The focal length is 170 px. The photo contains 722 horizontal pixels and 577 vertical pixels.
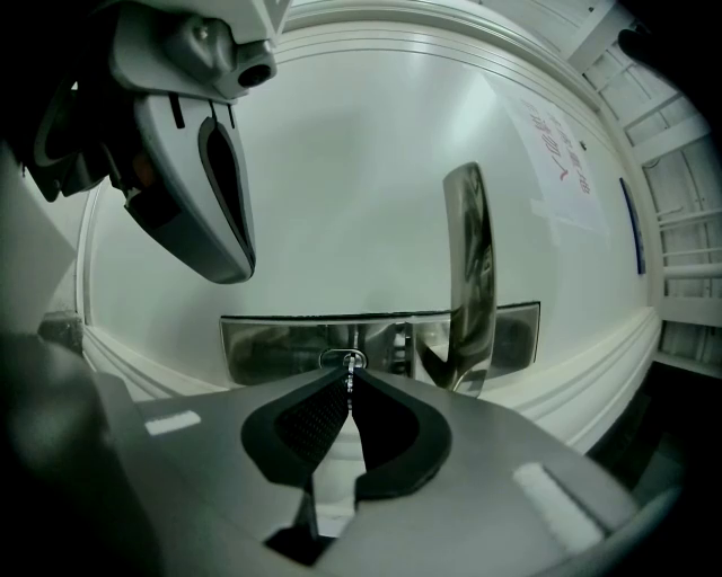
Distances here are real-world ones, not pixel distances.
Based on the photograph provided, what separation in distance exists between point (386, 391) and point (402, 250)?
4.30 inches

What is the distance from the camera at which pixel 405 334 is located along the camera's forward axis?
0.130 metres

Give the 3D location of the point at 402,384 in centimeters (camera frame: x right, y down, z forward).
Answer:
(2.4, 5.6, 8.5)

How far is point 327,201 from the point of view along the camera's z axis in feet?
0.479

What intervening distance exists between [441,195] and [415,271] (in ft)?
0.257

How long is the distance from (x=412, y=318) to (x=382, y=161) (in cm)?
15.0

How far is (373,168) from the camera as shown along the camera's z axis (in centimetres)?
14.4

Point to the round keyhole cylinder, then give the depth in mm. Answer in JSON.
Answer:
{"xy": [345, 358], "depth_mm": 132}

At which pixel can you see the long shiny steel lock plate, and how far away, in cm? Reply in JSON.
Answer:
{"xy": [271, 345], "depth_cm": 13.7}

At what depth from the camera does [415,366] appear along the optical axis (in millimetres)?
126

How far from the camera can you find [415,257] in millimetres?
143

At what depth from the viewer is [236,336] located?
0.462 feet

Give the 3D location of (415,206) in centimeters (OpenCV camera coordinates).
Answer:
(5.1, -7.1, 14.3)

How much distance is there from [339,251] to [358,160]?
0.094 meters

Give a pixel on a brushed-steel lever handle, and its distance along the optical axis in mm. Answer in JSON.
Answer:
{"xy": [473, 271], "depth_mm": 77}

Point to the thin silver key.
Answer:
[350, 383]

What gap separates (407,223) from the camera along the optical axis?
0.143m

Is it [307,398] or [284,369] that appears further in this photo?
[284,369]

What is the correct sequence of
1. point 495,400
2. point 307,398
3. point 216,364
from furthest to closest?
1. point 216,364
2. point 495,400
3. point 307,398

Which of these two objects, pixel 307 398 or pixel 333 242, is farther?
pixel 333 242

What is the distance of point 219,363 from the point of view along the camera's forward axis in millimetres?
149
